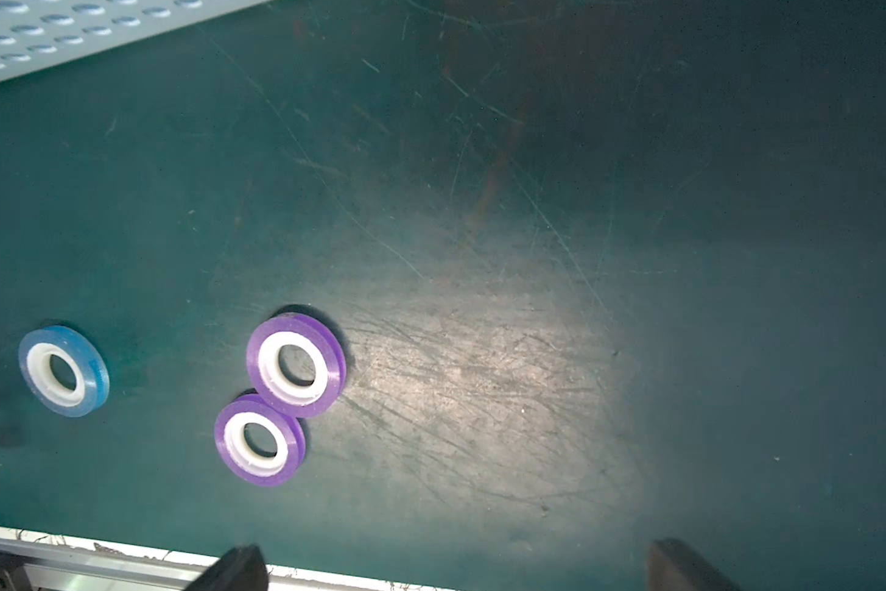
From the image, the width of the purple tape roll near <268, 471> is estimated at 54 millimetres.
